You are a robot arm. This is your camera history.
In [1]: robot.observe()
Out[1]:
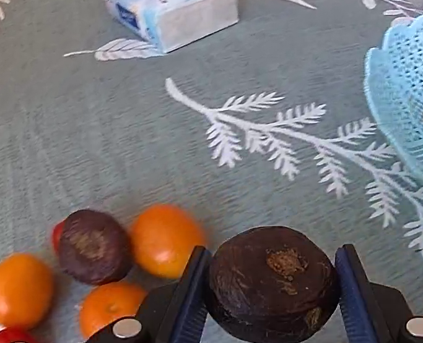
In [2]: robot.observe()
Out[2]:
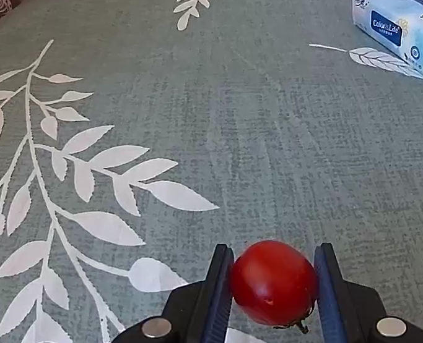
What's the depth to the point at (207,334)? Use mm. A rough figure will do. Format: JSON {"estimate_mm": 81}
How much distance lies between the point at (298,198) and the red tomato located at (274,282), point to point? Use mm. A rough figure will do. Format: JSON {"estimate_mm": 106}
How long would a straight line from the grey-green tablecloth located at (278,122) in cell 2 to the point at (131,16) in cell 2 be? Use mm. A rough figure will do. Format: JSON {"estimate_mm": 236}
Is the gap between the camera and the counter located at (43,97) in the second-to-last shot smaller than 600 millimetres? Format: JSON {"estimate": true}
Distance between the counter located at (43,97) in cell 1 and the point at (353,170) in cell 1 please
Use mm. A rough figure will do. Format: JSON {"estimate_mm": 267}
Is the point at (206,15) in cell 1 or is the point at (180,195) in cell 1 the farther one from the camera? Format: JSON {"estimate": "point at (206,15) in cell 1"}
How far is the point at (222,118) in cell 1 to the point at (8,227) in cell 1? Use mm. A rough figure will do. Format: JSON {"estimate_mm": 173}
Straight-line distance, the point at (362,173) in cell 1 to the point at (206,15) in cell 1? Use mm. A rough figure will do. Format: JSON {"estimate_mm": 212}
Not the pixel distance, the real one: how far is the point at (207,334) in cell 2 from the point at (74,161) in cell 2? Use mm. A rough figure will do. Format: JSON {"estimate_mm": 183}
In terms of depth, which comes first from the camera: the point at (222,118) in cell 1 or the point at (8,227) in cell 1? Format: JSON {"estimate": "point at (8,227) in cell 1"}
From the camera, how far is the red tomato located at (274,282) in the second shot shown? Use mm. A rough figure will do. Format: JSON {"estimate_mm": 107}
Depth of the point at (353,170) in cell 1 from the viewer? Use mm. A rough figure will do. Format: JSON {"estimate_mm": 242}
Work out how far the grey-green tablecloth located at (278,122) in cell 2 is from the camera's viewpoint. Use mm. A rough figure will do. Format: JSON {"estimate_mm": 254}
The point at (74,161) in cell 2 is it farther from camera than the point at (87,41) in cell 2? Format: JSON {"estimate": false}
